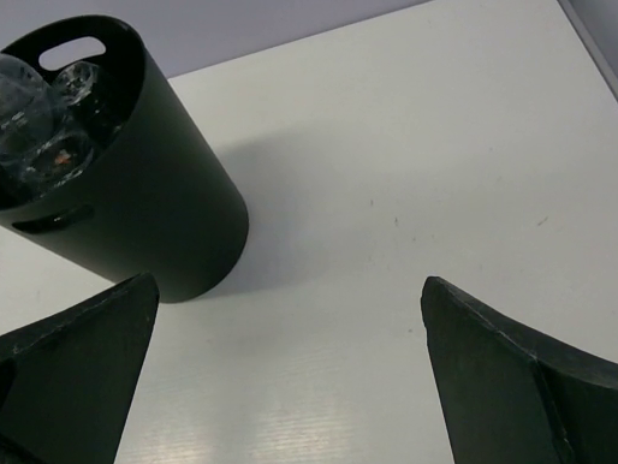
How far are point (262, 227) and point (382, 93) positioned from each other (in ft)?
0.760

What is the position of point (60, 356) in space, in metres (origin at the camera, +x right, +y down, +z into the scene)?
(-0.050, 0.025, 0.094)

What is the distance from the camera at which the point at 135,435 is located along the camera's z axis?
48.6cm

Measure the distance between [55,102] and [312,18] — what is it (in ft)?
1.283

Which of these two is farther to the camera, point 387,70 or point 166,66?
point 166,66

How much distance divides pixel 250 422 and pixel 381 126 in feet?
1.206

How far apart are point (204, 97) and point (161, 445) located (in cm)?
45.6

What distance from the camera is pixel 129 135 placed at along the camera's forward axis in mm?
336

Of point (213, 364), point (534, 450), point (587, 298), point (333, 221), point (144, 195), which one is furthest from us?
point (333, 221)

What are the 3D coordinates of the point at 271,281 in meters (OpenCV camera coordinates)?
(-0.042, 0.055, 0.525)

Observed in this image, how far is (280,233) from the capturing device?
0.549 meters

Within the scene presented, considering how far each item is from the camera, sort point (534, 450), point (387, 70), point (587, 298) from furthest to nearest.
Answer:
1. point (387, 70)
2. point (587, 298)
3. point (534, 450)

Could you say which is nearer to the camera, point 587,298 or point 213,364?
point 587,298

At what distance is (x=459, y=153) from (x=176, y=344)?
1.259 feet

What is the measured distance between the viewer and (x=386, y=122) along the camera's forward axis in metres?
0.580

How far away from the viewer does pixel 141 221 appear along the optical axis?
0.388 metres

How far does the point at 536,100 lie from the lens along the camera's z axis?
0.541 metres

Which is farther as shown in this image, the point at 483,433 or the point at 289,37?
the point at 289,37

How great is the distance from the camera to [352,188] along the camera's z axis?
1.812 feet

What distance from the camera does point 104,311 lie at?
113 millimetres

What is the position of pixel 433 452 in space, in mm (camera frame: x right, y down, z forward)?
(110, 195, 417)

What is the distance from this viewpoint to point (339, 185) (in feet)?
1.833

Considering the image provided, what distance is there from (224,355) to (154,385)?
0.273 ft
